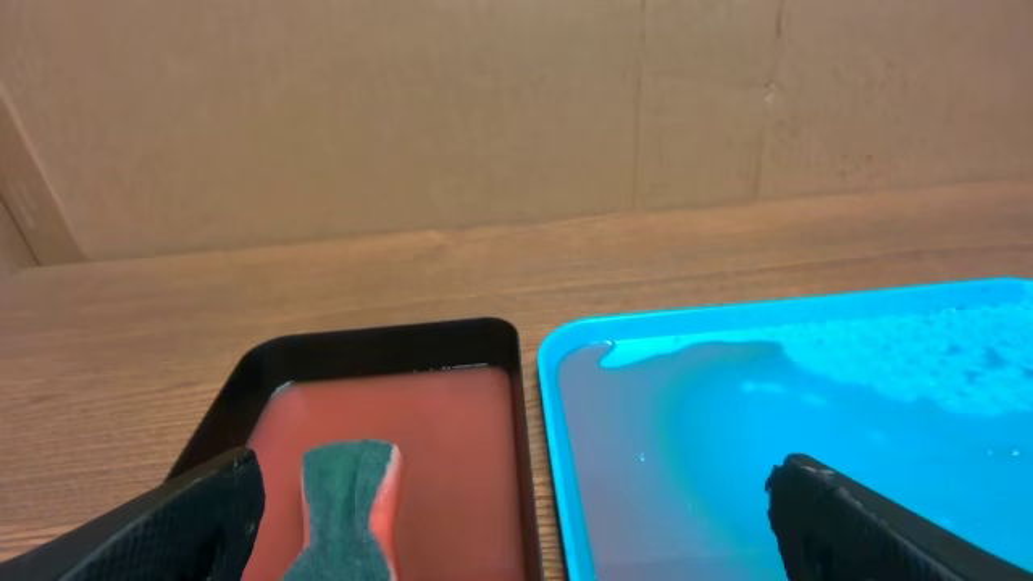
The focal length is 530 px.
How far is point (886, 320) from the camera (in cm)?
39.7
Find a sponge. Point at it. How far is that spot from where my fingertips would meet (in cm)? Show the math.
Where the fingertips would meet: pixel (513, 477), depth ≈ 9.5 cm
Sponge: pixel (349, 468), depth ≈ 27.5 cm
Ahead = object depth - fingertip depth = 27.5 - 9.5 = 18.0 cm
Right of the fingertips ≈ -8.8 cm
Down from the fingertips ≈ 5.9 cm
Straight-line distance = √(ahead² + right² + down²) = √(18.0² + (-8.8)² + 5.9²) = 20.9 cm
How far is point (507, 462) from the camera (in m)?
0.304
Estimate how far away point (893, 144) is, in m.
0.604
